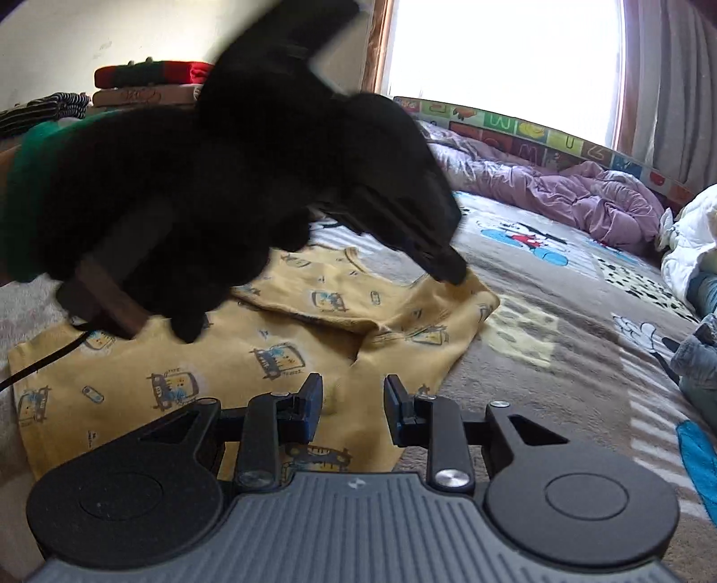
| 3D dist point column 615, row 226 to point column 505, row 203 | 18.1 in |
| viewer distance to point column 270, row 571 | 1.4 in |
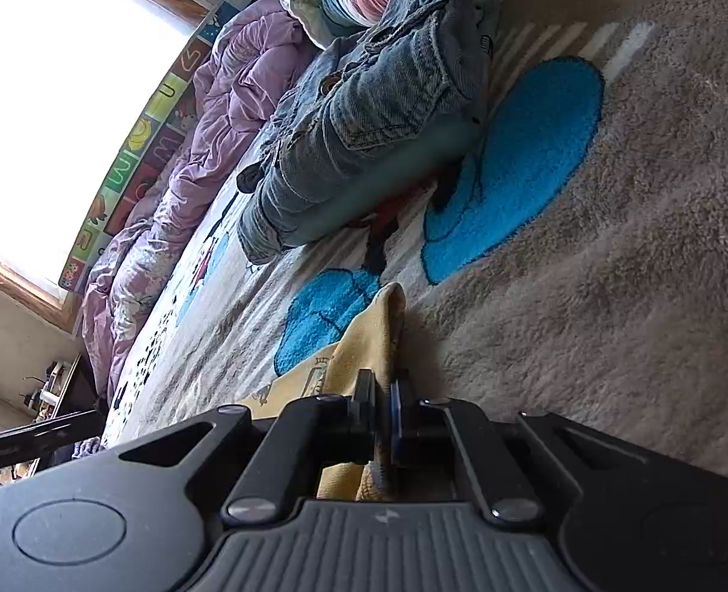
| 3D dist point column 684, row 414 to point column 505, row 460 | 1.5 in |
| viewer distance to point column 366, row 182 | 8.6 in |
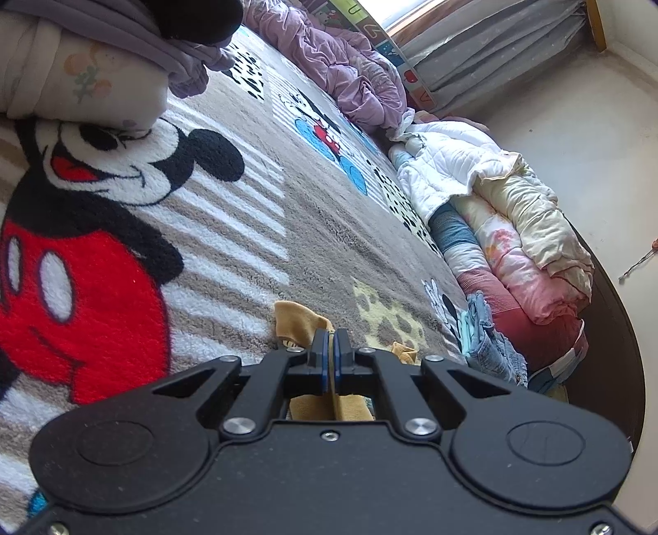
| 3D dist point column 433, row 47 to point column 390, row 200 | 49.6 in |
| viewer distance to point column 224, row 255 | 6.7 in |
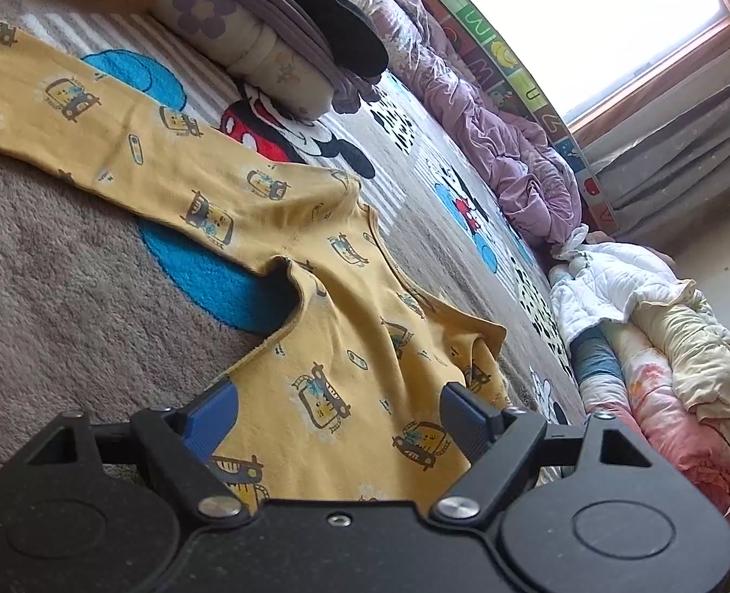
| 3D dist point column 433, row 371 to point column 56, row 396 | 8.5 in |
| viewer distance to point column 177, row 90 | 9.3 in |
